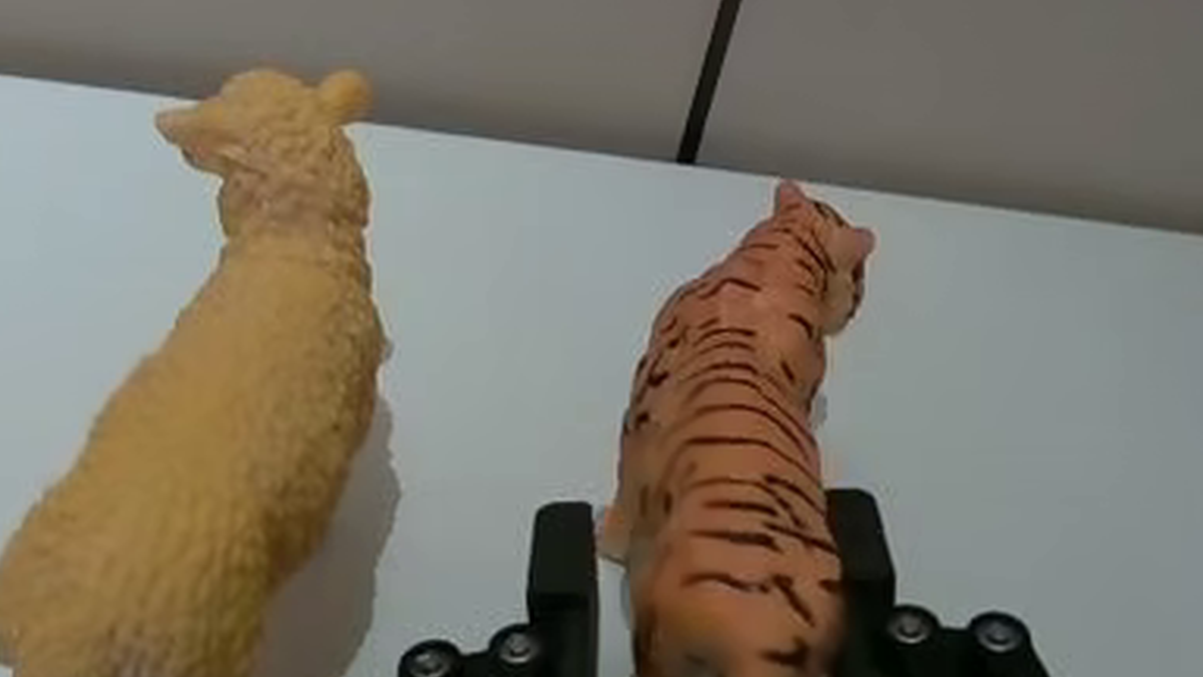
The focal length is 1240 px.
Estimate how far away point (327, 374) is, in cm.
14.5
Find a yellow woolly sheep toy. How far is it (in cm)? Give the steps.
Location: (227, 421)
Endpoints: (85, 439), (326, 528)
Size in pixels = √((326 - 85)² + (528 - 439)²) = 257 px
Actual size ≈ 2.7 cm
Depth = focal length · actual size / size in pixels = 1240 · 2.7 / 257 = 13.0 cm
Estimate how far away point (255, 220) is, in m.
0.153
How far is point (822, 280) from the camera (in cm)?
18.2
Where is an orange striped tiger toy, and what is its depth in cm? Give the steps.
Location: (728, 515)
Endpoints: (620, 483), (826, 499)
Size in pixels = √((826 - 620)² + (499 - 483)²) = 207 px
Actual size ≈ 2.8 cm
Depth = focal length · actual size / size in pixels = 1240 · 2.8 / 207 = 16.8 cm
